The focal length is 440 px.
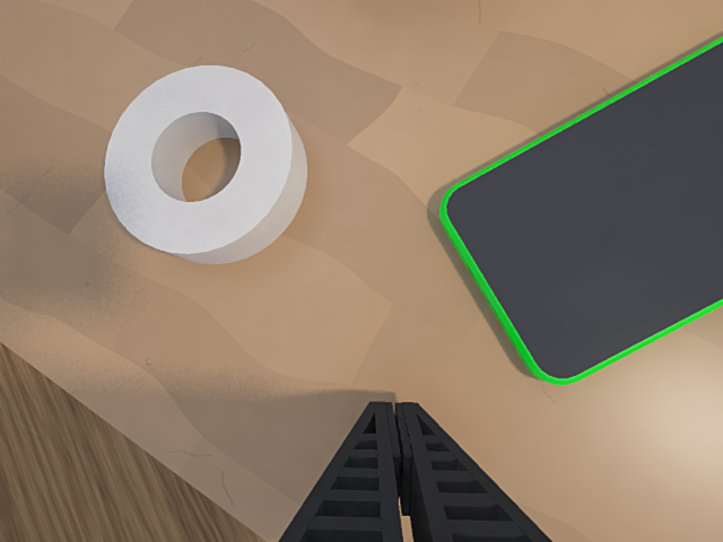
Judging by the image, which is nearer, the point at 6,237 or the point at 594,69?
the point at 594,69

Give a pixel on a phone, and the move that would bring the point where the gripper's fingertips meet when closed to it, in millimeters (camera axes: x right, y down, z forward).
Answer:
[603,224], offset (65, -61, 2)

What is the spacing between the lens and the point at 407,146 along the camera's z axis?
0.514 feet

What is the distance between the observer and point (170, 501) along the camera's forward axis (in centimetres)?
14.8

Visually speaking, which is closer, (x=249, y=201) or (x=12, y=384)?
(x=249, y=201)

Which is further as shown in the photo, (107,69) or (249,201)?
(107,69)

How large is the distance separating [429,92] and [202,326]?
4.63 inches

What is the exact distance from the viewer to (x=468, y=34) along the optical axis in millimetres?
160

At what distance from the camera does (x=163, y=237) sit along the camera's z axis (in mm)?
143

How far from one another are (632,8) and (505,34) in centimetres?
4.3

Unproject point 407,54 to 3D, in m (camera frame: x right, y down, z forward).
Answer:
(0.017, -0.080, 0.163)

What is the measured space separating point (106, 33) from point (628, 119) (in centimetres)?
20.3

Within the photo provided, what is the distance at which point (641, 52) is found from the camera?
0.150m

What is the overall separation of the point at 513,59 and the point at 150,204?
13.6cm

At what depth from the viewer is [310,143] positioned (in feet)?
0.532

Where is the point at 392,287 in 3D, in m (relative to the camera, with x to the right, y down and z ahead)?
(0.011, 0.006, 0.149)

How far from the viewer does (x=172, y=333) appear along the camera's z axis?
0.157m

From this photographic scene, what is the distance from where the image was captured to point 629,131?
138 millimetres
